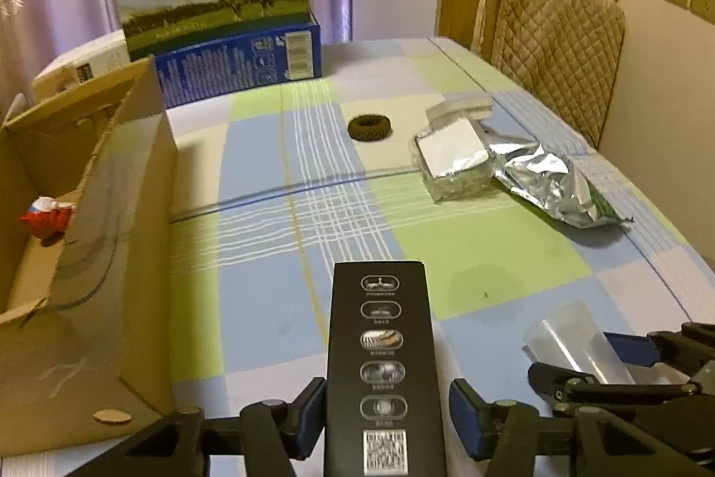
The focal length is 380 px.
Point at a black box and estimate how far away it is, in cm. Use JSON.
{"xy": [383, 372], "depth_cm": 14.2}
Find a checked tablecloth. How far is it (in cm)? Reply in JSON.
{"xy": [479, 254], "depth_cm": 30.2}
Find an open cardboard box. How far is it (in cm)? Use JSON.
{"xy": [119, 275], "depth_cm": 17.5}
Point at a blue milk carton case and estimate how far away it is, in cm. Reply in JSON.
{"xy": [237, 62], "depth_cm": 44.7}
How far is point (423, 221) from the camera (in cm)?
32.4
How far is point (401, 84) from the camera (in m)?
0.505
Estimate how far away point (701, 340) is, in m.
0.174
